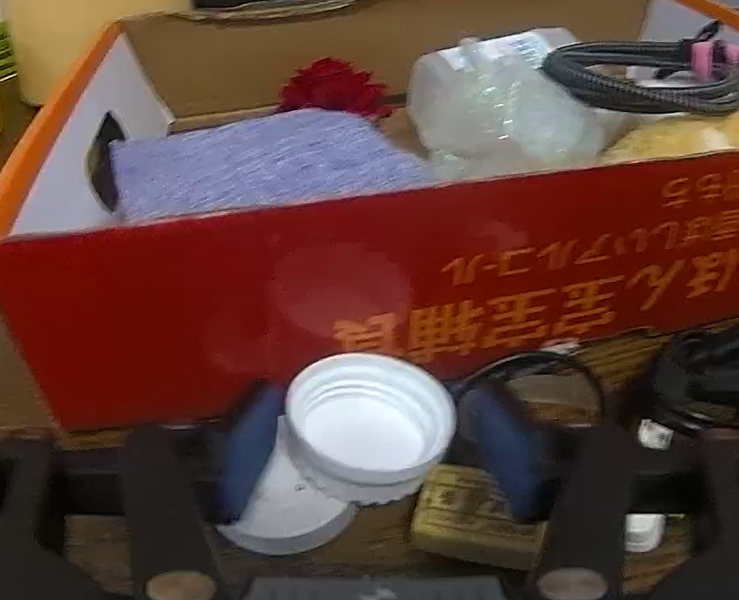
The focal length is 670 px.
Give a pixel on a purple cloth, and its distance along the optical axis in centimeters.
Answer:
[259, 168], 22.9 centimeters

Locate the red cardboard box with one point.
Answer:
(169,294)

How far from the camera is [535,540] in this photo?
0.475 ft

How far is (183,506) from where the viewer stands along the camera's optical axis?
0.260 feet

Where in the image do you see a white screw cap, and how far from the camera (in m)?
(371, 424), 0.161 m

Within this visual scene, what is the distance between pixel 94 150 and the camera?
9.39 inches

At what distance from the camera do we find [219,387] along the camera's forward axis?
183mm

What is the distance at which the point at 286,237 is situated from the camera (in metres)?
0.155

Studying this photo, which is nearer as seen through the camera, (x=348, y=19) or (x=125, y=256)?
(x=125, y=256)

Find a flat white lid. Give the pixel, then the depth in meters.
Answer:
(295, 513), 0.157 meters

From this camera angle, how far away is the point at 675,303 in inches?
7.83

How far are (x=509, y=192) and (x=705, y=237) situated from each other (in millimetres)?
72

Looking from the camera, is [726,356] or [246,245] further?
[726,356]

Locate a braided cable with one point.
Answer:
(653, 74)

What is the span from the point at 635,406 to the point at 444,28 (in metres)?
0.258

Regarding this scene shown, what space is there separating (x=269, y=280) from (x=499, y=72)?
115 millimetres

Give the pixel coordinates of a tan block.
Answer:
[474,518]

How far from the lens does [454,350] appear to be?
191 mm

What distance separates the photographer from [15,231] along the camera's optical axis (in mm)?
160

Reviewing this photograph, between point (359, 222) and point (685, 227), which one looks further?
point (685, 227)

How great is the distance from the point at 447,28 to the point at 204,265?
0.259 metres

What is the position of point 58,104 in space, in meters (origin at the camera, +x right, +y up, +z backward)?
(-0.113, 0.068, -0.216)

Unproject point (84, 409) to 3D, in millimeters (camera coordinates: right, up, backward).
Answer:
(-83, -33, -182)
